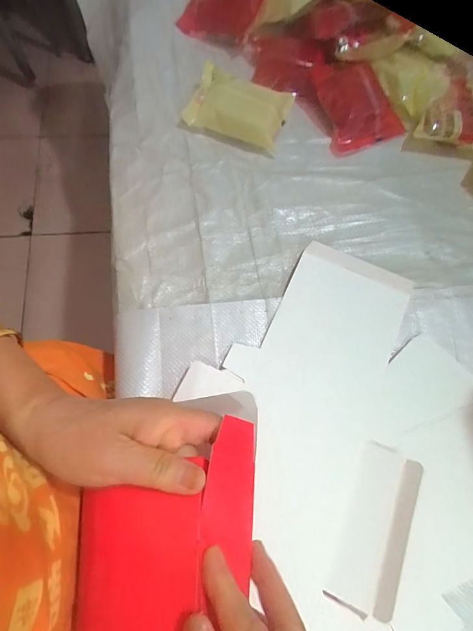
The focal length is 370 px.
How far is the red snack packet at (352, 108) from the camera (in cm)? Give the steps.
Endpoints: (338, 62), (363, 149)
Actual span: about 11.9 cm
Span in the image = sqrt((363 - 338)^2 + (149 - 62)^2) = 91 px
Depth = focal length * actual span / span in the image = 370 * 11.9 / 91 = 48.4 cm
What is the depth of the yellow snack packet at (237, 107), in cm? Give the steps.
Endpoints: (194, 91), (282, 126)
Actual span: about 12.2 cm
Span in the image = sqrt((282 - 194)^2 + (126 - 91)^2) = 95 px
Depth = focal length * actual span / span in the image = 370 * 12.2 / 95 = 47.5 cm
